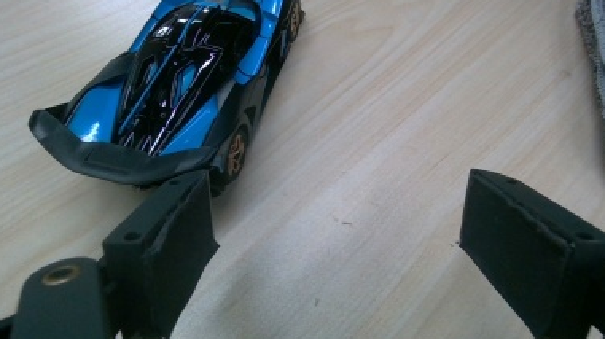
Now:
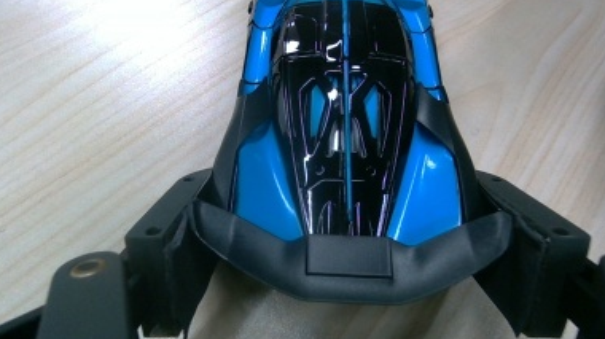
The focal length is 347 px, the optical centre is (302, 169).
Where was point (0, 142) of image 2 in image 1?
[124, 16]
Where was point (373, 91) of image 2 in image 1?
moved
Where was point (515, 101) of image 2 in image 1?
[440, 11]
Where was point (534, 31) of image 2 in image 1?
out of view
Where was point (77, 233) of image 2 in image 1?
hidden
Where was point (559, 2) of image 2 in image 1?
out of view
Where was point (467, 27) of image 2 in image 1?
out of view
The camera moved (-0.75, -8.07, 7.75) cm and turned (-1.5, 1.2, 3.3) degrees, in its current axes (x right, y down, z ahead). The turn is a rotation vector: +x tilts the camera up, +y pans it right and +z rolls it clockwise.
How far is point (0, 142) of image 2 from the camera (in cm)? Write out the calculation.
In image 1: (124, 16)
Lens distortion: small
Corrected for the turn = (124, 16) rotated by (1.5, -1.2, -3.3) degrees = (104, 14)
Shift in y = 14 − 142 = -128 px
Pixels from centre = 14 − 169 = -155 px
Depth = (focal length × move down − pixels from centre × move ahead) / shift = (347 × (-8.07) − (-155) × 7.75) / (-128) = (-2800.29 − (-1201.25)) / (-128) = -1599.04 / (-128) = 12.5 cm
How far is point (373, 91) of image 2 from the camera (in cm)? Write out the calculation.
In image 1: it moved, so can't triangulate
Estimated depth ≈ 7.7 cm
